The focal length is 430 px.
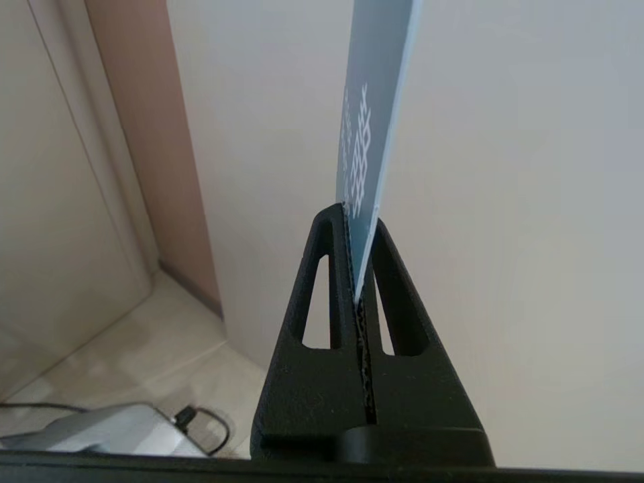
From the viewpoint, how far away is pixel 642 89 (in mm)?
296

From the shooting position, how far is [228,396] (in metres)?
0.94

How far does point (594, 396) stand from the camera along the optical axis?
0.47 metres

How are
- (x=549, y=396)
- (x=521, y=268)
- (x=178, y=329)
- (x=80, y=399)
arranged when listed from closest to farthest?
(x=521, y=268) → (x=549, y=396) → (x=80, y=399) → (x=178, y=329)

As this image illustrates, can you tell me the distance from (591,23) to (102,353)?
108.1 cm

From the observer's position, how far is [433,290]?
528 millimetres

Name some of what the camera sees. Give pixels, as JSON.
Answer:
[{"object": "dark cable", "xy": [35, 405]}]

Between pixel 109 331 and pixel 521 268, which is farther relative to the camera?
pixel 109 331

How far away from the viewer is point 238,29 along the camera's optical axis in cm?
48.2

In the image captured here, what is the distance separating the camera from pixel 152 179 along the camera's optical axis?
929 millimetres

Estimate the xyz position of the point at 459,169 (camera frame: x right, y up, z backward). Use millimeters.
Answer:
(129, 68, -412)

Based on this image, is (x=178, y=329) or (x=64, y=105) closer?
(x=64, y=105)

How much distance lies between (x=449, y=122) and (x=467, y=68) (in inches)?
1.96

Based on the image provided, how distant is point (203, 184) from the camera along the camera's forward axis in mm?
720

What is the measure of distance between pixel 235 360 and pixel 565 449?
687 mm

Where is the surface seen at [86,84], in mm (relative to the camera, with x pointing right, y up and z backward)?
(-446, 297, -795)

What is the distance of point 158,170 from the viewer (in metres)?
0.88

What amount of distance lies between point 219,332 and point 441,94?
845 mm
